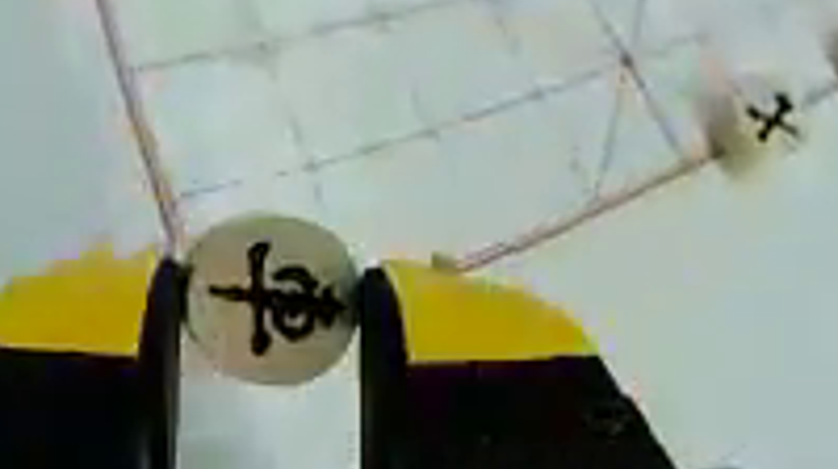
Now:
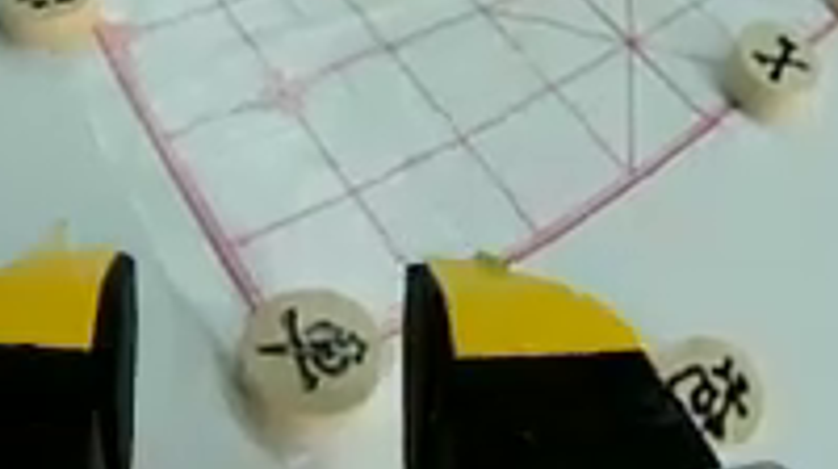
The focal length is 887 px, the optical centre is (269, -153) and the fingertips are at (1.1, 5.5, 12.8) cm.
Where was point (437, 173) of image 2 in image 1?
[402, 163]
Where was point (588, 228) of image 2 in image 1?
[544, 250]
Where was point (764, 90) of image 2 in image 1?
[749, 146]
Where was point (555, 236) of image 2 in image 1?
[509, 252]
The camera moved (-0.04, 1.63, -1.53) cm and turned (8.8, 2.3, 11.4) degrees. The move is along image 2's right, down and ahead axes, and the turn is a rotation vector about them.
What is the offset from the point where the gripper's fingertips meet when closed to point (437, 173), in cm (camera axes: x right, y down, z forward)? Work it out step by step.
In image 1: (402, 163)
Lens distortion: noticeable, but triangulation still works here
Without the rotation = (402, 163) rotated by (-8.8, -2.3, -11.4) degrees = (451, 291)
Shift in y = 291 - 173 = 118 px
Pixels from centre = 291 - (-153) = 444 px
Depth = (focal length × move down - pixels from centre × move ahead) / shift = (887 × 1.63 - 444 × (-1.53)) / 118 = (1445.81 - (-679.32)) / 118 = 2125.13 / 118 = 18.0 cm
Right of the camera ≈ 3.7 cm
Down from the camera ≈ 7.1 cm
From the fingertips = (right, down, depth) - fingertips = (3.7, 7.1, 18.0) - (1.1, 5.5, 12.8) = (2.6, 1.6, 5.2) cm
Would closing now pinch that exact spot? no
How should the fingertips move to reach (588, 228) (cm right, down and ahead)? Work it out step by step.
In image 1: (544, 250)
Lens distortion: noticeable, but triangulation still works here
Without the rotation = (544, 250) rotated by (-8.8, -2.3, -11.4) degrees = (619, 354)
Shift in y = 354 - 228 = 126 px
Pixels from centre = 354 - (-153) = 507 px
Depth = (focal length × move down - pixels from centre × move ahead) / shift = (887 × 1.63 - 507 × (-1.53)) / 126 = (1445.81 - (-775.71)) / 126 = 2221.52 / 126 = 17.6 cm
Right of the camera ≈ 7.2 cm
Down from the camera ≈ 8.6 cm
From the fingertips = (right, down, depth) - fingertips = (7.2, 8.6, 17.6) - (1.1, 5.5, 12.8) = (6.1, 3.1, 4.8) cm
Would closing now pinch that exact spot? no
